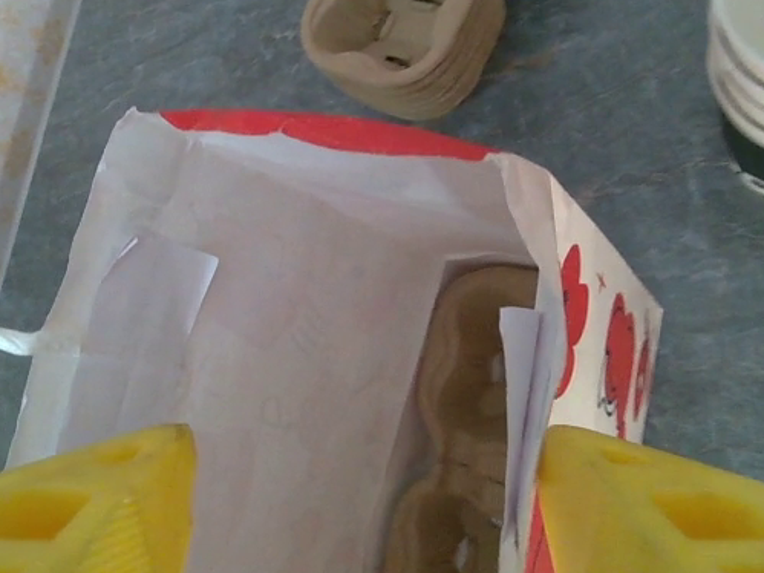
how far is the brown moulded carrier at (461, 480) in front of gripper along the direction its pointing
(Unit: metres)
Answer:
0.160 m
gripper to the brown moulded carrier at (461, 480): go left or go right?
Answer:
Right
